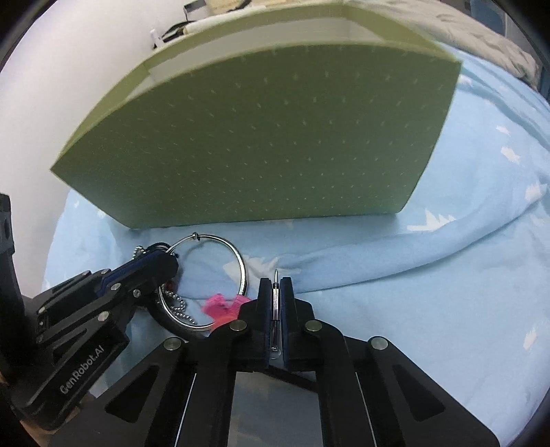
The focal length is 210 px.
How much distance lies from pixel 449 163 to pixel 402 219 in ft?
0.273

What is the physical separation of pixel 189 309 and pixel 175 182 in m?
0.086

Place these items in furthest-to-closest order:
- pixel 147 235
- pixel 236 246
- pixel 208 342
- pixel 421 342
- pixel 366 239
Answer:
1. pixel 147 235
2. pixel 236 246
3. pixel 366 239
4. pixel 421 342
5. pixel 208 342

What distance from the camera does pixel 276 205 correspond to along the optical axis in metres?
0.127

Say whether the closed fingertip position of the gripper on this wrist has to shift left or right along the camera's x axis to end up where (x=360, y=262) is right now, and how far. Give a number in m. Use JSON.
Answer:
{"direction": "right", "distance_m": 0.052}

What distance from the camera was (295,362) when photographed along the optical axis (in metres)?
0.063

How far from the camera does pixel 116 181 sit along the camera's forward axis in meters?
0.101

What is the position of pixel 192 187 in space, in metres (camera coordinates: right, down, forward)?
(-0.044, -0.023, 0.109)

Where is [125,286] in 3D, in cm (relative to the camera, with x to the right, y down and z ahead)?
(-8.6, 3.3, 9.8)

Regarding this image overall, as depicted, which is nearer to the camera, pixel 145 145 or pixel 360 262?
pixel 145 145

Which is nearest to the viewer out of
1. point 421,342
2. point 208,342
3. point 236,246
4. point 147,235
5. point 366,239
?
point 208,342

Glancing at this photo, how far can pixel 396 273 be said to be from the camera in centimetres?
11.0

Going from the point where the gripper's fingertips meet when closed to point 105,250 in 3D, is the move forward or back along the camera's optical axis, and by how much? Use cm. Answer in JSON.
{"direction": "forward", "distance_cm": 5.7}

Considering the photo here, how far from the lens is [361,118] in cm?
6.1

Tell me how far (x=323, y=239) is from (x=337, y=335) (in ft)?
0.236

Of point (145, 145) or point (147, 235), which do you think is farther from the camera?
point (147, 235)

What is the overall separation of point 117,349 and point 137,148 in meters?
0.093

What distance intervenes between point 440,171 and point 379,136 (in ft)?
0.390

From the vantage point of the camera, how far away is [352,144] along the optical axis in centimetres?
7.4

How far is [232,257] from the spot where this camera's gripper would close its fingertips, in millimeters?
36

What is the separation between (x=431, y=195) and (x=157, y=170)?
0.598ft

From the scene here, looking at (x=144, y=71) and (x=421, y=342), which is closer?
(x=421, y=342)

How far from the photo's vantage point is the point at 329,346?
6.4 centimetres

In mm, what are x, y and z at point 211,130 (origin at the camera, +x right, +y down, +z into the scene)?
(-23, -37, 72)

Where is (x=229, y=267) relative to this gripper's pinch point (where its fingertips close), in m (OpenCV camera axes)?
(-0.030, -0.011, 0.011)

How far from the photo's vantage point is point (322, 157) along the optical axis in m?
0.084

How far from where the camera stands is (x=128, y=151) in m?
0.078
